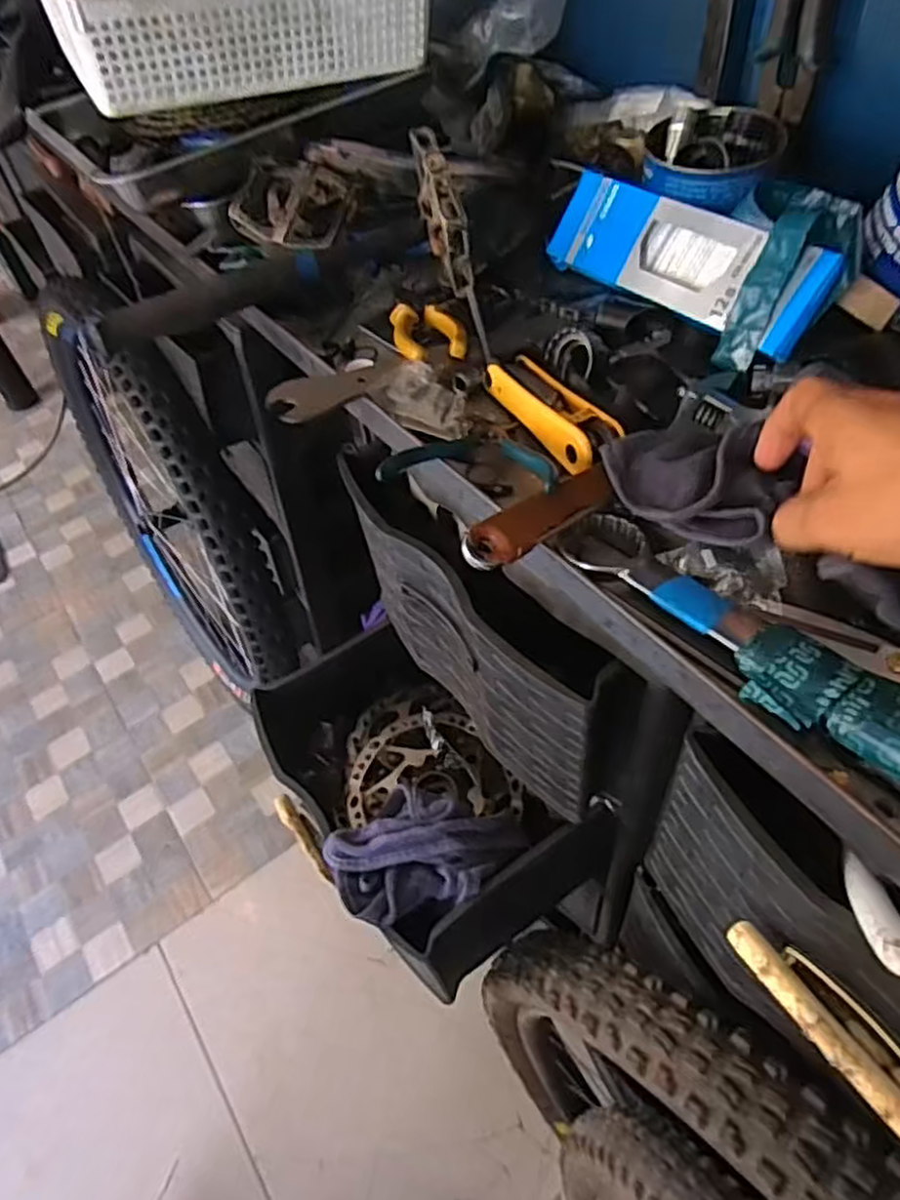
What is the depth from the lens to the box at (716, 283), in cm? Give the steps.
Opposite edges: (546, 249), (847, 275)
Real span parallel to the image plane ≈ 22.0 cm
Span in the image = √((847 - 546)² + (275 - 249)²) = 302 px
Focal length ≈ 730 px
Distance = focal length · real span / span in the image = 730 · 22.0 / 302 = 53.2 cm
